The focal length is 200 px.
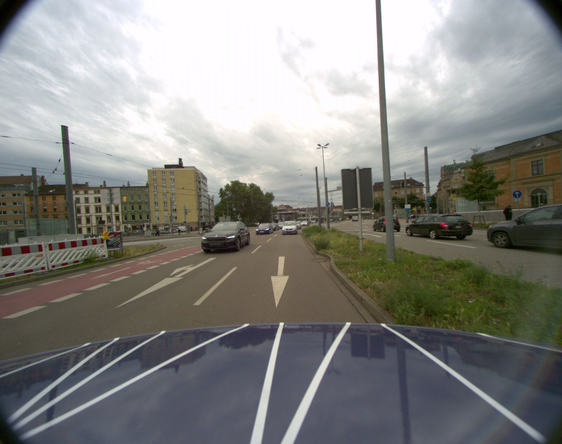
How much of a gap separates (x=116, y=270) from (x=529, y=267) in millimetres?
13519

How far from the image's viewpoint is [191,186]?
7191cm

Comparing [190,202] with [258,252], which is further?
[190,202]

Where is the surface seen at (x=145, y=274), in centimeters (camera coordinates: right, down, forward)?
(-470, 171, 679)

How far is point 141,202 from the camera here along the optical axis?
69.3 m

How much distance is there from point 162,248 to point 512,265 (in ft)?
54.6

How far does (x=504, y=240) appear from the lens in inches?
294

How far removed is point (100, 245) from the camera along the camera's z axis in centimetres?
860

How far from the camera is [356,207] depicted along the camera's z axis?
25.0 feet

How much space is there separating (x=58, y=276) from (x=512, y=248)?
15987 millimetres

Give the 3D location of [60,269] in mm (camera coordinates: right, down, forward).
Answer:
(-7909, 1603, 7041)

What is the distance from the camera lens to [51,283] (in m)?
6.21

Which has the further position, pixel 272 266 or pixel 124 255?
pixel 124 255

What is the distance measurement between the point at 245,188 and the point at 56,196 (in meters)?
61.8

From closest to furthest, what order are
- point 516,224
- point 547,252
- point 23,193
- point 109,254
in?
point 547,252 < point 516,224 < point 109,254 < point 23,193

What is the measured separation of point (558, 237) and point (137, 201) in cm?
8674

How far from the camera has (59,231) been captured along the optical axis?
33.6 m

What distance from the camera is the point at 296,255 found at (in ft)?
31.7

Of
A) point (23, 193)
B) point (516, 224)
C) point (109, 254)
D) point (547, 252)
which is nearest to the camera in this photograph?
point (547, 252)

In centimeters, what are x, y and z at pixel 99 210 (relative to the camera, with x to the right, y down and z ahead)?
(-6223, -451, 6720)

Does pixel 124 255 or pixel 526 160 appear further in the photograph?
pixel 526 160

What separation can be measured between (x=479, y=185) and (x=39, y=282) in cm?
2897

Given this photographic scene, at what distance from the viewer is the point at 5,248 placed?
9.94m
